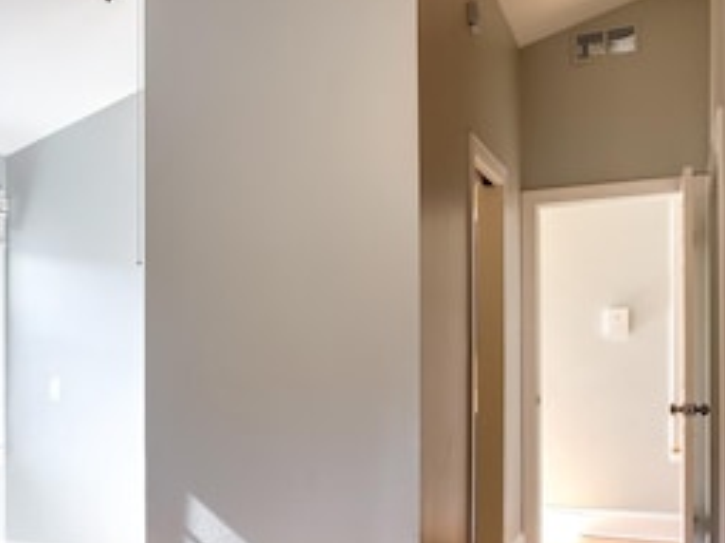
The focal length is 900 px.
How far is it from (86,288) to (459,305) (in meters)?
2.04

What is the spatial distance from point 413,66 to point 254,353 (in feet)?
3.73

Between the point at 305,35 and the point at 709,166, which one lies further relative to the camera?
the point at 709,166

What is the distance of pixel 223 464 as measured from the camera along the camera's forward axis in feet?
11.0

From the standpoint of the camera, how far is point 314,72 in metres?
3.38

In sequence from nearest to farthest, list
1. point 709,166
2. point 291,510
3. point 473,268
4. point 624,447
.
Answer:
point 291,510, point 473,268, point 709,166, point 624,447

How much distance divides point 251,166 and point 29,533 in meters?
2.64

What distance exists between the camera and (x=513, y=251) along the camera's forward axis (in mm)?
5196

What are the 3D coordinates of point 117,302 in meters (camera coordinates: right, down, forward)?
(-1.29, 0.16, 4.65)

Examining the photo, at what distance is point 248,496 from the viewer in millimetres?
3314

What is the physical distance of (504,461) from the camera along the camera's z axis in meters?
4.84

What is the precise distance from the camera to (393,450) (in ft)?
10.3

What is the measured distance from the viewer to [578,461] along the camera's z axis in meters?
6.56

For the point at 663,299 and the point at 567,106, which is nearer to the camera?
the point at 567,106

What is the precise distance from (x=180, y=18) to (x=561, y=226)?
3.84 meters

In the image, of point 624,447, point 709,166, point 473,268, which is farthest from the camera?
point 624,447

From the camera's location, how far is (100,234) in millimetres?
4713

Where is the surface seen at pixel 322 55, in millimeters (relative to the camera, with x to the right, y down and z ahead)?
(-165, -764, 3372)

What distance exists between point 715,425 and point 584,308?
1878mm

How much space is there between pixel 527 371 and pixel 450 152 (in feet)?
6.40

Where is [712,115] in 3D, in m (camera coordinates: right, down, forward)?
(1.53, -0.69, 4.73)

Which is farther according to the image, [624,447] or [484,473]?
[624,447]

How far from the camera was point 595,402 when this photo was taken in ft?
21.6
